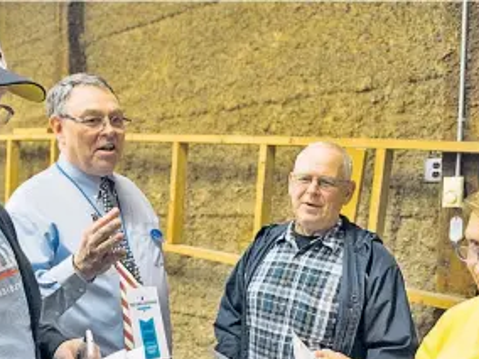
For this image, determine the depth of the dark navy jacket at 355,329. In cm, please.
=> Its depth is about 152 cm.
Report the depth value at the striped necktie at 122,267. In cm, please.
=> 165 cm.
From the dark navy jacket at 355,329, how far is the striped necktie at 122,267 in cm?
=> Just about 53 cm.
